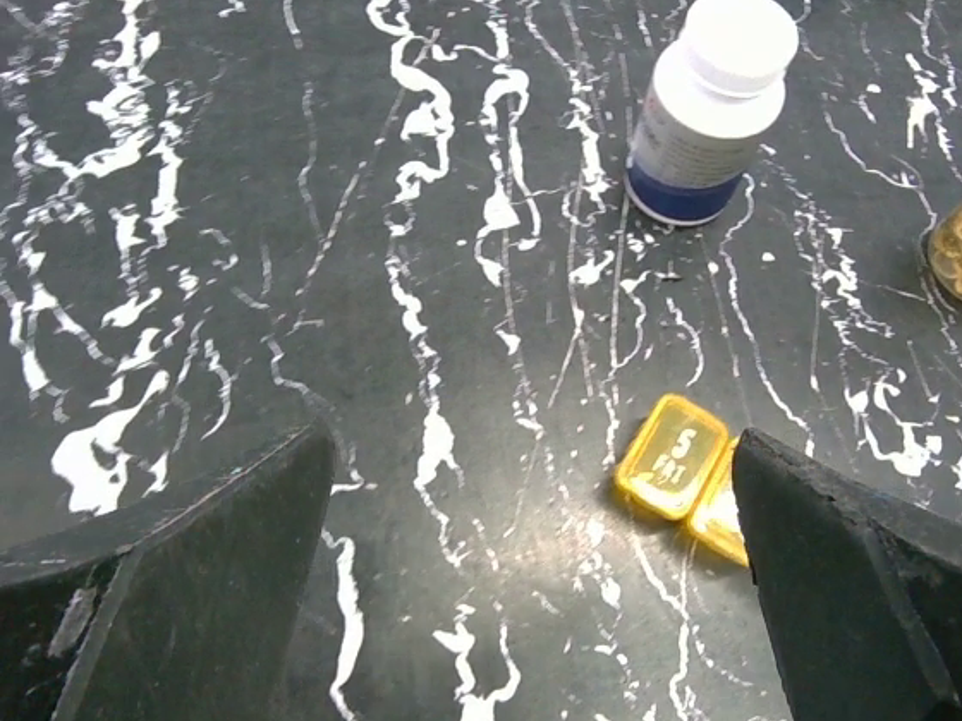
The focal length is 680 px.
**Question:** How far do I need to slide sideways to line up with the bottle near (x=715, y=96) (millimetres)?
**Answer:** 64 mm to the right

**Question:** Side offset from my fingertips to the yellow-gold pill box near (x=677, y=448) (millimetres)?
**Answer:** 51 mm to the right

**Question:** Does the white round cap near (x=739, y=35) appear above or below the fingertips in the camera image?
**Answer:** Above

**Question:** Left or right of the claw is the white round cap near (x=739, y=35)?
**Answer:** Right

